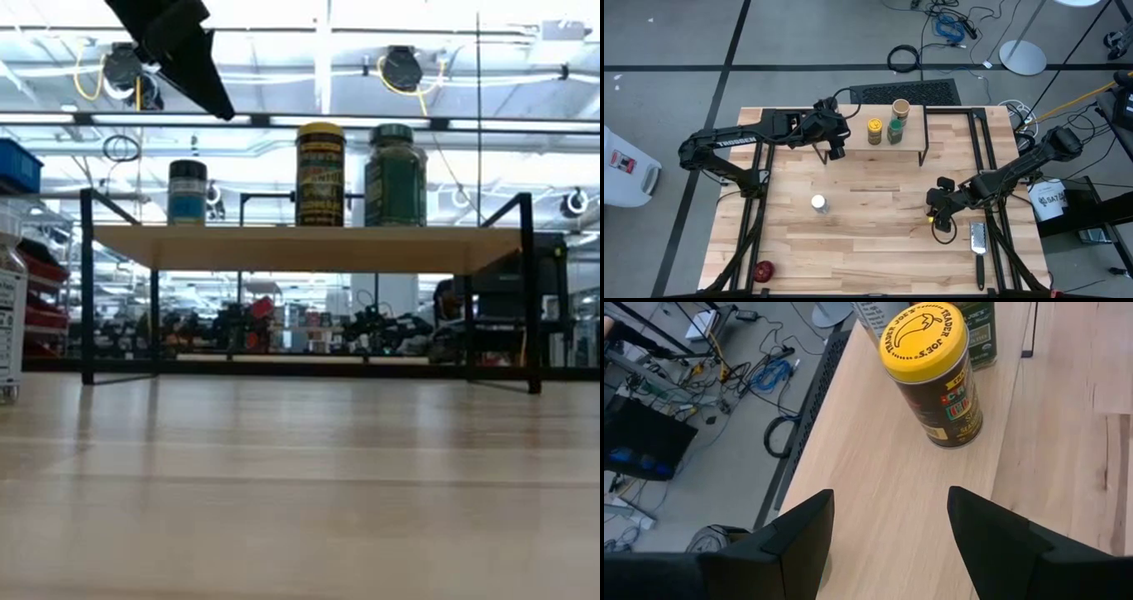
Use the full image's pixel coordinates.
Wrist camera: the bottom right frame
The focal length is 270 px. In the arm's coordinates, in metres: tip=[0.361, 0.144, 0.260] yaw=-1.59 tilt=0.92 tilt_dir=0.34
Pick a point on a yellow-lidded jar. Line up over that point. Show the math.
Yellow-lidded jar: at (933, 372)
Going straight down, the gripper lands at: (947, 544)
Gap right in the image ≈ 0.022 m (measured parallel to the ground, though from here the point appears left of the landing spot)
Gap up in the image ≈ 0.069 m
Image right, in the arm's axes = (cos(yaw), sin(yaw)) = (cos(-1.59), sin(-1.59)) = (-0.019, -1.000)
Image up, in the arm's axes = (-sin(yaw), cos(yaw)) = (1.000, -0.019)
Move = gap right × image right + gap up × image up = 0.022 × (-0.019, -1.000) + 0.069 × (1.000, -0.019) = (0.069, -0.023) m
Target = tip + move = (0.361, 0.144) + (0.069, -0.023) = (0.430, 0.121) m
Length of the move = √(0.069² + (-0.023)²) = 0.073 m
Already lined up (within 0.02 m)? 0.073 ≥ 0.02, so no
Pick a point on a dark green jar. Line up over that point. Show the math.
Dark green jar: at (980, 331)
Going straight down, the gripper lands at: (947, 544)
Gap right in the image ≈ 0.054 m
Gap up in the image ≈ 0.141 m
Image right, in the arm's axes = (cos(yaw), sin(yaw)) = (cos(-1.59), sin(-1.59)) = (-0.019, -1.000)
Image up, in the arm's axes = (-sin(yaw), cos(yaw)) = (1.000, -0.019)
Move = gap right × image right + gap up × image up = 0.054 × (-0.019, -1.000) + 0.141 × (1.000, -0.019) = (0.140, -0.057) m
Target = tip + move = (0.361, 0.144) + (0.140, -0.057) = (0.501, 0.087) m
Length of the move = √(0.140² + (-0.057)²) = 0.151 m
Already lined up (within 0.02 m)? 0.151 ≥ 0.02, so no
